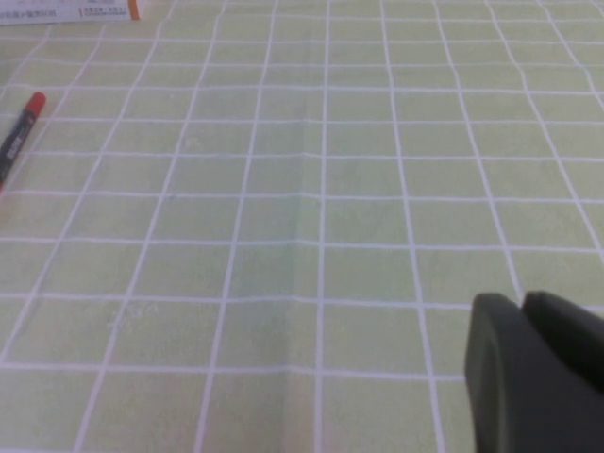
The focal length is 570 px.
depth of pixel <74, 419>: 237 mm.
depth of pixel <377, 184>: 341 mm.
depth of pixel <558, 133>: 375 mm.
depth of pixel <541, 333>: 90 mm.
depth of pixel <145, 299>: 281 mm.
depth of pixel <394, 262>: 295 mm.
